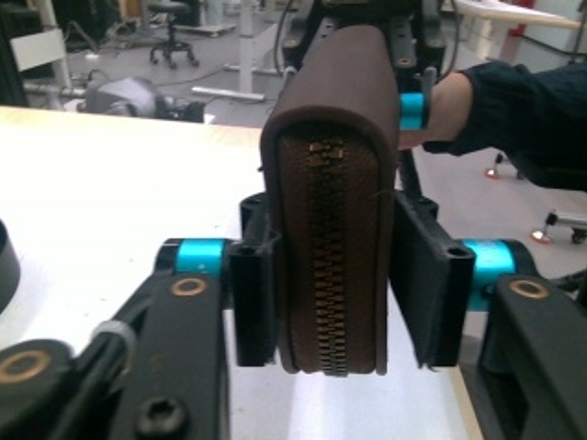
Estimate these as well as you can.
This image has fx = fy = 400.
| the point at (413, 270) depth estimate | 84 mm. |
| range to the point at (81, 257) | 301 mm. |
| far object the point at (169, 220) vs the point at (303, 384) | The point at (169, 220). |
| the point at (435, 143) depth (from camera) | 322 mm. |
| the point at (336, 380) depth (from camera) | 230 mm. |
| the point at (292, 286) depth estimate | 91 mm. |
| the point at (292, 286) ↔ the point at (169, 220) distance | 280 mm. |
